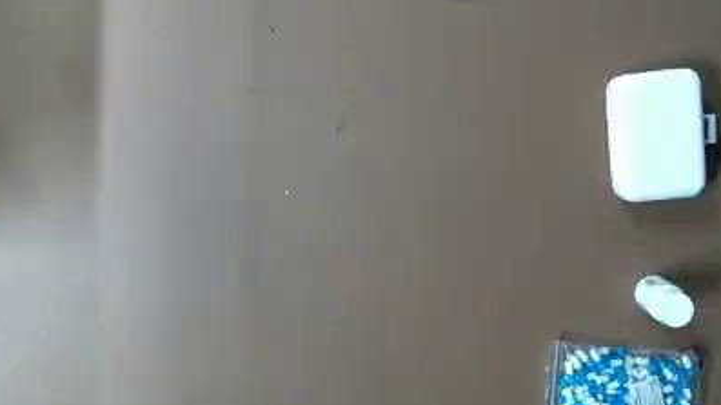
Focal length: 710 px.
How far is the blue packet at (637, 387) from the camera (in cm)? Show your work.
Real size ≈ 14.0 cm
Endpoints: (549, 387), (701, 387)
Apparent size = 701 − 549 = 152 px
Depth = focal length × real size ÷ apparent size = 710 × 14.0 ÷ 152 = 65.4 cm
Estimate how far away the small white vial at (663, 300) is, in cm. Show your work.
Real size ≈ 5.8 cm
Endpoints: (641, 278), (688, 325)
Apparent size = √((688 − 641)² + (325 − 278)²) = 66 px
Depth = focal length × real size ÷ apparent size = 710 × 5.8 ÷ 66 = 62.4 cm
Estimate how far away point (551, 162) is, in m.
0.62
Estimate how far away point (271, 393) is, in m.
0.65
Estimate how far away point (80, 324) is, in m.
0.65
